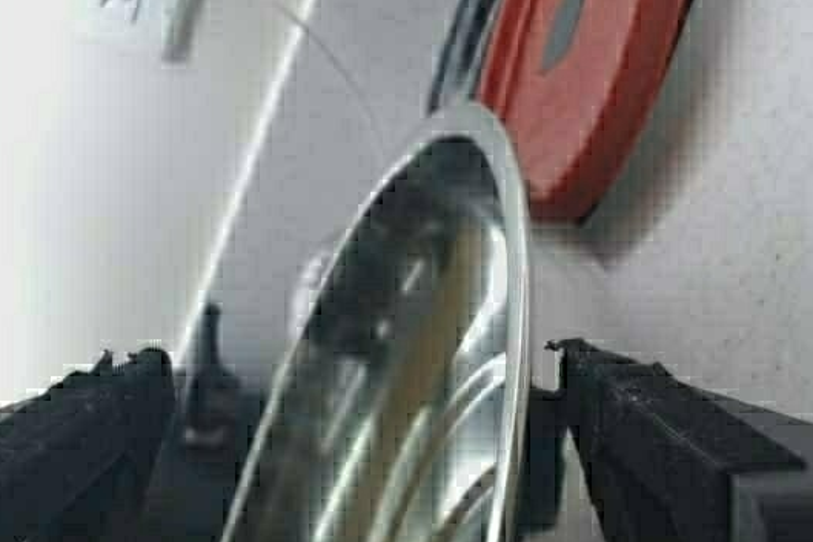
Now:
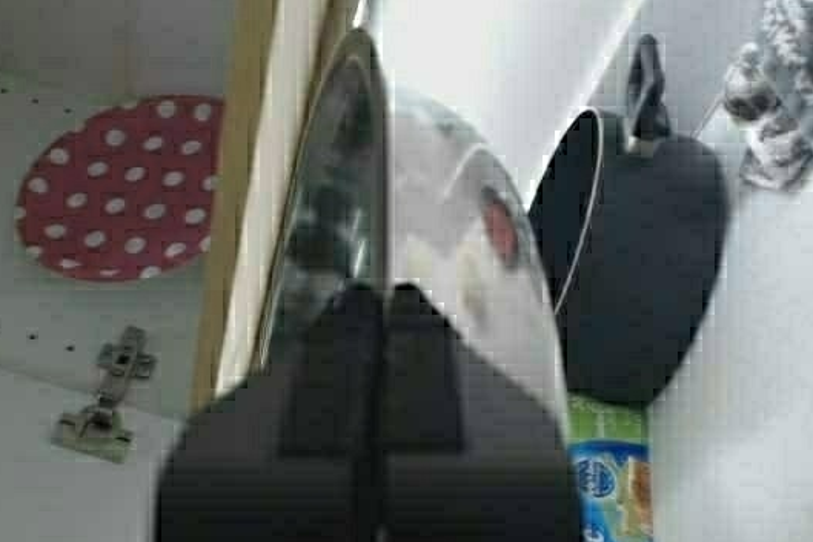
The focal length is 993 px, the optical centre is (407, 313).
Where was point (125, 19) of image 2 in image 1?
out of view
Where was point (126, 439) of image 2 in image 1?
out of view
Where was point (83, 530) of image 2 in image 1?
out of view
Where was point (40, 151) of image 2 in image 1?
out of view
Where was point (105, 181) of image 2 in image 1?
out of view
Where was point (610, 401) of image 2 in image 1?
out of view
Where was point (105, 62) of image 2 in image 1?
out of view
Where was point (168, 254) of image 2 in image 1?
out of view
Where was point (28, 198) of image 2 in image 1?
out of view
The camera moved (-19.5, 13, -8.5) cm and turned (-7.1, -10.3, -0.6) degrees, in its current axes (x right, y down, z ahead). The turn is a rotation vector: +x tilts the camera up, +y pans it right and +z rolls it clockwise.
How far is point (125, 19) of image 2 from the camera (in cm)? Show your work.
In image 1: out of view, so can't triangulate
Estimated depth ≈ 82.0 cm
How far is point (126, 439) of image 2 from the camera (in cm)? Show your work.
In image 1: out of view, so can't triangulate
Estimated depth ≈ 74.8 cm
